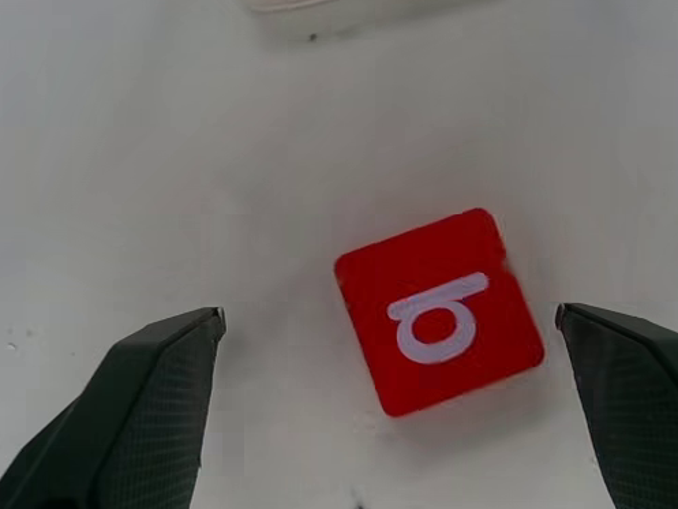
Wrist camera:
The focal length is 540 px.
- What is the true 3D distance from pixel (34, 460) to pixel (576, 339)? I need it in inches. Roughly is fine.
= 3
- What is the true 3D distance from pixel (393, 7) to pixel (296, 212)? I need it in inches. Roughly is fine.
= 2
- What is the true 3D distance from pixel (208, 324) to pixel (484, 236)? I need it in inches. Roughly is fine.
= 2
